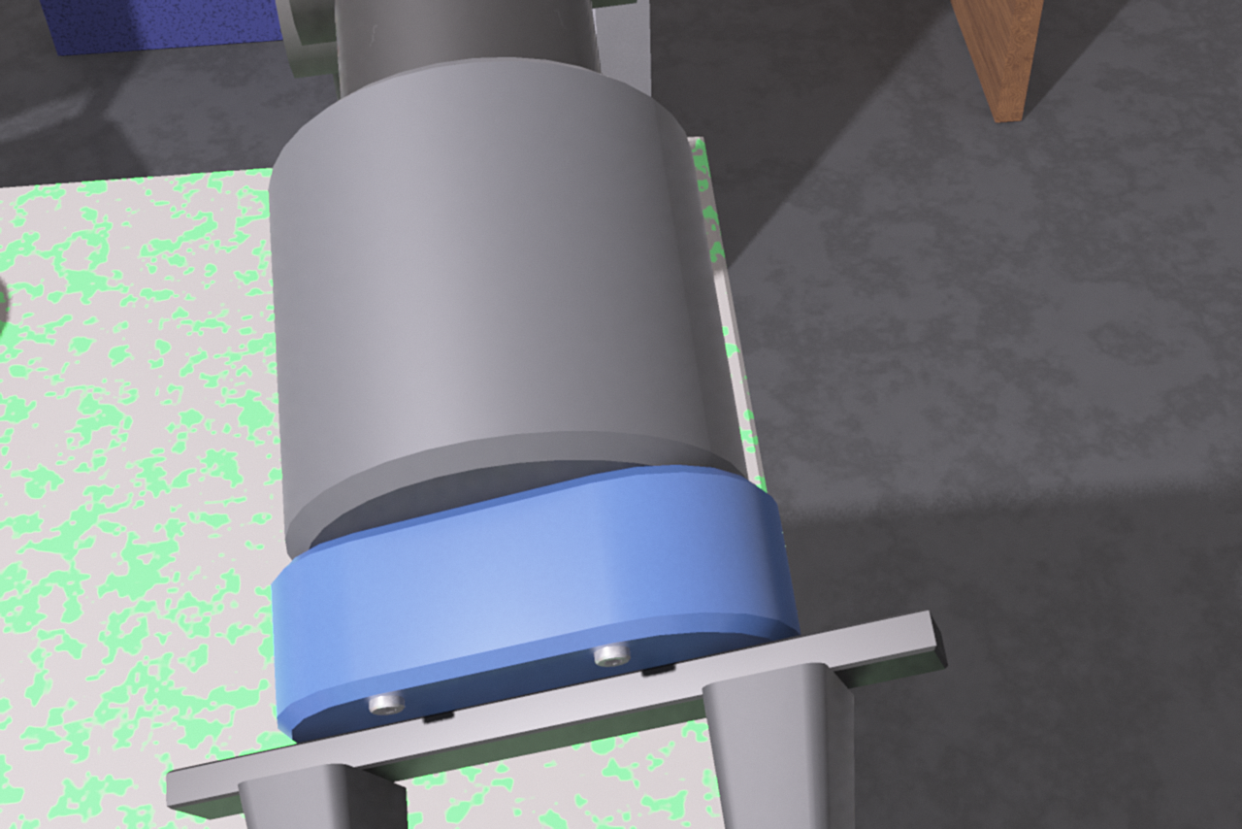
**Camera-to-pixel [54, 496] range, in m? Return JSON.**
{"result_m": 0.570}

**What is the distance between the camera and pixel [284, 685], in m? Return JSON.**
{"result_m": 0.245}

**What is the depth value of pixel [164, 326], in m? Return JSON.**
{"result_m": 0.623}

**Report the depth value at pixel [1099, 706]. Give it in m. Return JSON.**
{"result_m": 1.444}

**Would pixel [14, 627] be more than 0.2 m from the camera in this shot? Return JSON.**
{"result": true}

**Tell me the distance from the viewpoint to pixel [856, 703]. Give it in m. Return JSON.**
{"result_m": 1.453}

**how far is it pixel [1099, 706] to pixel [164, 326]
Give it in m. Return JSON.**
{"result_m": 1.045}

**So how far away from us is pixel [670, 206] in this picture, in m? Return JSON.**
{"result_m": 0.261}

